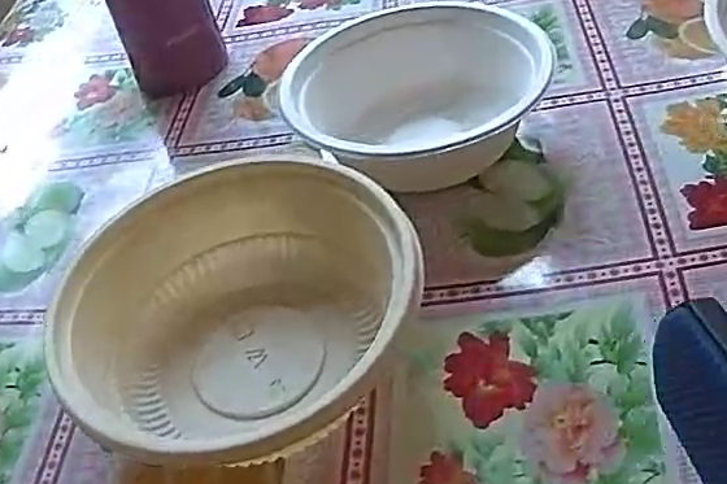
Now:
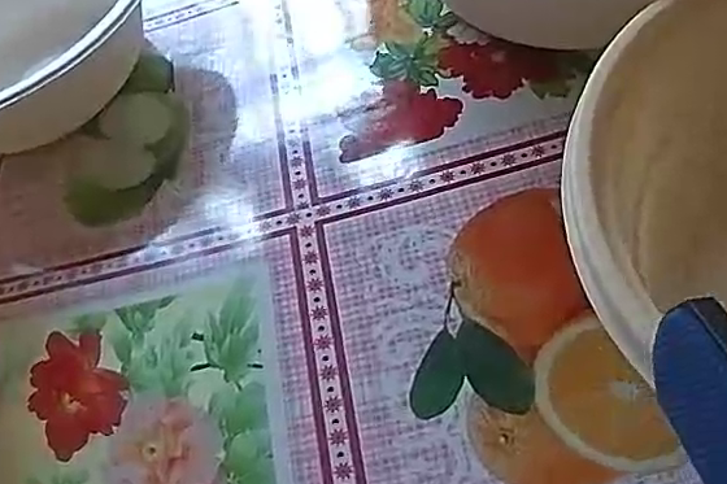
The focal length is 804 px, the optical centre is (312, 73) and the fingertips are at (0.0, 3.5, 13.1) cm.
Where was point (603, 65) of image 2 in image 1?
out of view
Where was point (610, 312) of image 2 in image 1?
out of view
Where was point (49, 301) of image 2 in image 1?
[457, 309]
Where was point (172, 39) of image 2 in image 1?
[536, 122]
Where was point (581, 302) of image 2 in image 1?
out of view
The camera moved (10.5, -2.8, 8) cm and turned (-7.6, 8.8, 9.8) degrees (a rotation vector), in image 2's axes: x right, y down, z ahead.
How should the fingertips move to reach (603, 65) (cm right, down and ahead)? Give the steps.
Match in image 1: out of view, so can't triangulate
Depth by eye ≈ 18.4 cm
Right of the camera ≈ 7.0 cm
Down from the camera ≈ -0.2 cm
Offset = (right, down, depth) − fingertips = (7.0, -0.2, 18.4) − (0.0, 3.5, 13.1) = (7.0, -3.7, 5.3) cm
Between the fingers? no
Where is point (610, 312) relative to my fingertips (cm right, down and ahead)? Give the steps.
Match in image 1: out of view, so can't triangulate
Depth by eye ≈ 14.2 cm
Right of the camera ≈ 5.7 cm
Down from the camera ≈ 4.6 cm
Offset = (right, down, depth) − fingertips = (5.7, 4.6, 14.2) − (0.0, 3.5, 13.1) = (5.7, 1.1, 1.1) cm
Between the fingers? no
